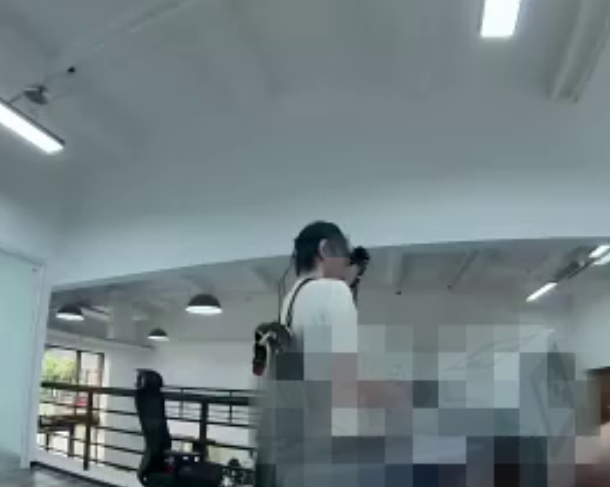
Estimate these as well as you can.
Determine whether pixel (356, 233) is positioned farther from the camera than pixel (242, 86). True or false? False
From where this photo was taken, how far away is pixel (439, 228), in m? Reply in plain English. By my estimate, pixel (439, 228) is 2.62 m from the camera.
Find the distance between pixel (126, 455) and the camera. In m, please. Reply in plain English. The camera sees pixel (126, 455) at a depth of 2.95 m.
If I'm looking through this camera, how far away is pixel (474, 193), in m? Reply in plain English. The distance from the camera to pixel (474, 193) is 2.70 m.
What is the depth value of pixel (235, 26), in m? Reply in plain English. Pixel (235, 26) lies at roughly 2.77 m from the camera.
